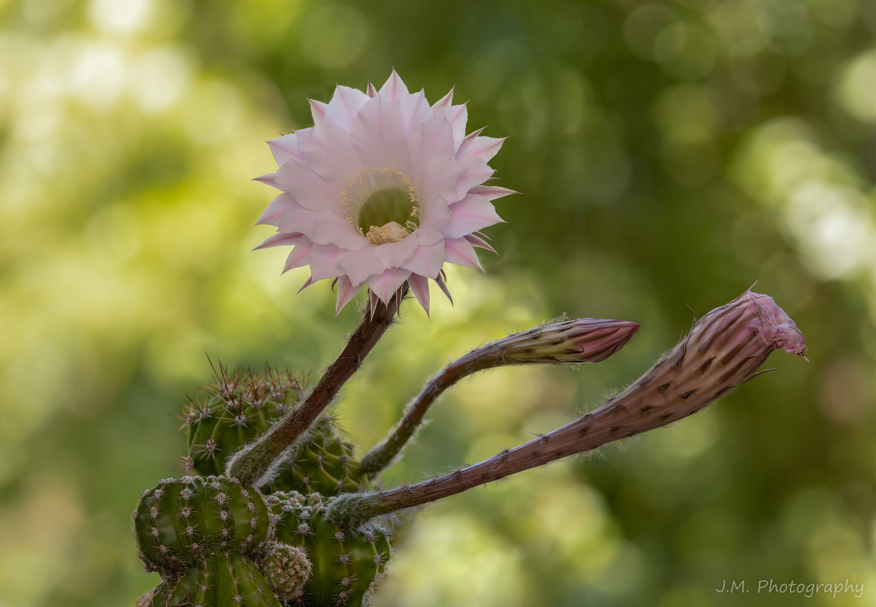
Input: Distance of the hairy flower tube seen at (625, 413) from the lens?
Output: around 0.338 meters
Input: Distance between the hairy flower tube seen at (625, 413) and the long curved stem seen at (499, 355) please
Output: around 0.055 meters
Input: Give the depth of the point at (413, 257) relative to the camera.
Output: around 0.318 meters
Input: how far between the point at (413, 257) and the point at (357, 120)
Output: around 0.063 meters
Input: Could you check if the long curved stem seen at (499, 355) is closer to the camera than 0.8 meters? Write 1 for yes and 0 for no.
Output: 1
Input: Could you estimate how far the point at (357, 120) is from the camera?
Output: around 0.341 meters
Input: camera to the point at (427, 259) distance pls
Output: around 0.315 meters
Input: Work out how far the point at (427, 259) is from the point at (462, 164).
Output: around 0.039 meters
